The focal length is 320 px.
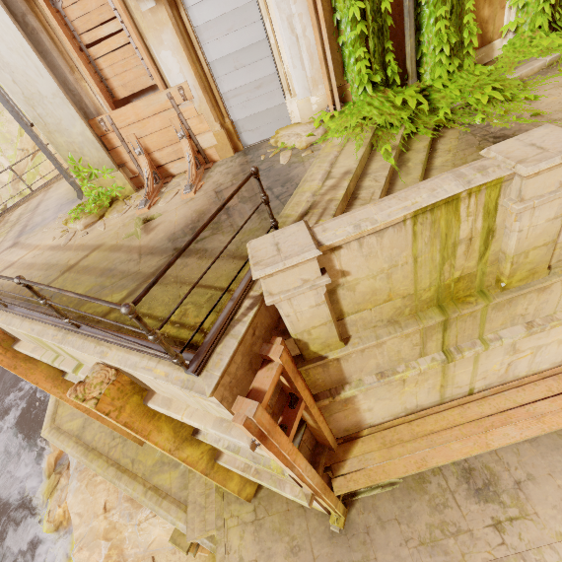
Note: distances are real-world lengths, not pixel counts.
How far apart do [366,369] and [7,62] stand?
790 centimetres

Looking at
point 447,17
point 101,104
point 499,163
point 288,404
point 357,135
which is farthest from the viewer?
point 101,104

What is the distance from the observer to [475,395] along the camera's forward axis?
16.8ft

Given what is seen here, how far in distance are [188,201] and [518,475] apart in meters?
7.74

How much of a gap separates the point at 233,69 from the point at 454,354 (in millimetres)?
6178

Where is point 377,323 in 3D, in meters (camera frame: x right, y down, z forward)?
(1.14, 0.51, 3.77)

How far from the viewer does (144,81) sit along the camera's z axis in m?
6.06

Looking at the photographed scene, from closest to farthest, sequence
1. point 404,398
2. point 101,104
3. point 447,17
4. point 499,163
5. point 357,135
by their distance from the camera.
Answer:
point 499,163
point 404,398
point 357,135
point 447,17
point 101,104

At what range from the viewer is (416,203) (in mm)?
2781

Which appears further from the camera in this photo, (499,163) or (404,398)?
(404,398)

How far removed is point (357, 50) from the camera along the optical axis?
553cm

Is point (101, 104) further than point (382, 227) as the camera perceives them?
Yes

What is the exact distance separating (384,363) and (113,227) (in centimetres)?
557

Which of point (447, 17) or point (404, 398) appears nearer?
point (404, 398)

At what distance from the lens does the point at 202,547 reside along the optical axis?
7379 millimetres

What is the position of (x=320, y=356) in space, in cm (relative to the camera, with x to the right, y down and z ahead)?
(47, 90, 379)

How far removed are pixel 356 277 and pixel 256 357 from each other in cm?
141

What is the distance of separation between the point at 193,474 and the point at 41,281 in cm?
571

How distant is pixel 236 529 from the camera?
6.46 m

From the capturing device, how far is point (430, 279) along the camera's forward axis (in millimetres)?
3454

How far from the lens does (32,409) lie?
16160mm

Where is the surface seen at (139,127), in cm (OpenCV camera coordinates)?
(-293, -317, 642)

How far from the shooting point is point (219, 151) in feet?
22.3
